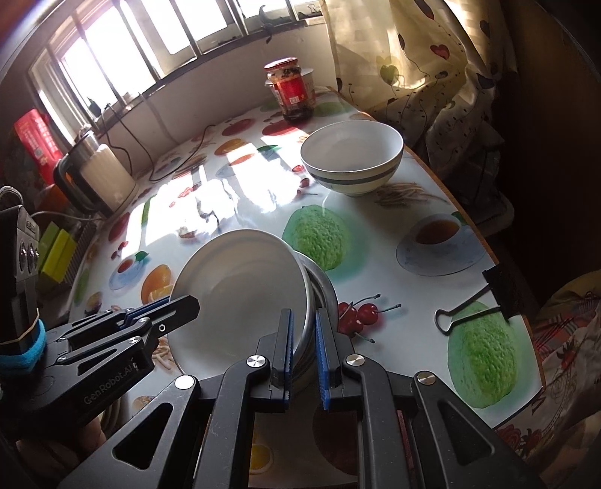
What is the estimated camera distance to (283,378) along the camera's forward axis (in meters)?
0.072

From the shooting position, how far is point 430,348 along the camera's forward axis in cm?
15.0

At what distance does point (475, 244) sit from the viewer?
18.0 cm

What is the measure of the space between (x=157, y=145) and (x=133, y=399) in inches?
27.74

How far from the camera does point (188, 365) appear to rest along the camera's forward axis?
0.134 m

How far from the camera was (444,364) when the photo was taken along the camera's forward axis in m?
0.139

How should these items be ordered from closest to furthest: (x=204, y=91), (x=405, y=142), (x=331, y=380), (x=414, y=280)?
(x=331, y=380), (x=414, y=280), (x=405, y=142), (x=204, y=91)

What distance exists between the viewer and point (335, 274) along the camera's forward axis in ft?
0.695

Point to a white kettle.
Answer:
(99, 176)

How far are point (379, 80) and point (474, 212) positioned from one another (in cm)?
45.3

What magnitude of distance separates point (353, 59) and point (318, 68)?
14.4cm

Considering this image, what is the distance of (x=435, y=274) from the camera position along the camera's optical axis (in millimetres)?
181

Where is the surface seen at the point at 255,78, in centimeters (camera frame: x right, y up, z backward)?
(-12.5, 50.0, -50.3)

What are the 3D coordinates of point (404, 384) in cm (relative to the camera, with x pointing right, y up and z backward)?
(3.7, -4.5, -6.6)

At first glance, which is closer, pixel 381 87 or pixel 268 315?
pixel 268 315

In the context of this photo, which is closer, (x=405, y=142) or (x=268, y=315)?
(x=268, y=315)

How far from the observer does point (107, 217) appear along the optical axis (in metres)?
0.452

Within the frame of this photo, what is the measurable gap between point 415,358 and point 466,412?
11.8 centimetres

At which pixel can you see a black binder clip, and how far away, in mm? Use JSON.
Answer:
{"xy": [477, 301], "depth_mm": 154}
